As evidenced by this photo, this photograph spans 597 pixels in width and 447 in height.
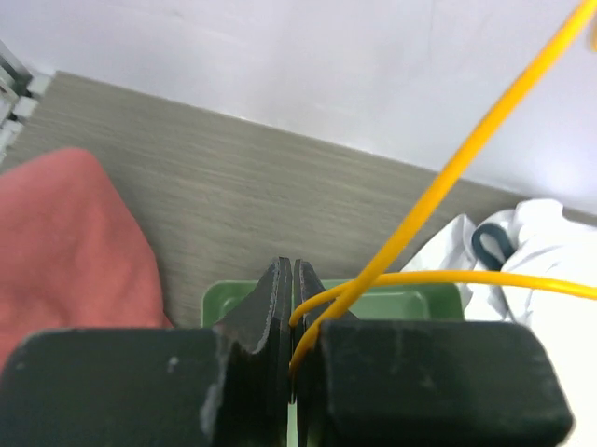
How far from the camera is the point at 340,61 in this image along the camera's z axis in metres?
0.264

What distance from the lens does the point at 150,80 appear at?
0.344 metres

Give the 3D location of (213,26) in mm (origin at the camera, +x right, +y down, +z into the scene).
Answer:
(-63, -145, 264)

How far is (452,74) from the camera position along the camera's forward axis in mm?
249

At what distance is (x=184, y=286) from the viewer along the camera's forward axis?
1.004 feet

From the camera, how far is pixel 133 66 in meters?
0.331

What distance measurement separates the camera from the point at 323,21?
23.6cm

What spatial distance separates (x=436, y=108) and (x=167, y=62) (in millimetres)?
228

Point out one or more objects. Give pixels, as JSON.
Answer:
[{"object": "yellow cable", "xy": [448, 177]}]

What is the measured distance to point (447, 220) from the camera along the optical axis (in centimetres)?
34.3

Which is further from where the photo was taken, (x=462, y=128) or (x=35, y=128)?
(x=35, y=128)

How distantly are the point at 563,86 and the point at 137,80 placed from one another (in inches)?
13.78

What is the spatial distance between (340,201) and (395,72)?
0.405 ft

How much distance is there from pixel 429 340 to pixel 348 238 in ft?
0.981

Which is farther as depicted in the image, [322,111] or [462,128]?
[322,111]

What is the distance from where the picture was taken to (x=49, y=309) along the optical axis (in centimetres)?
21.6

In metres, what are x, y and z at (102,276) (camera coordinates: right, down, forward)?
(-0.130, 0.033, 0.240)

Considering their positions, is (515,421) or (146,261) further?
(146,261)
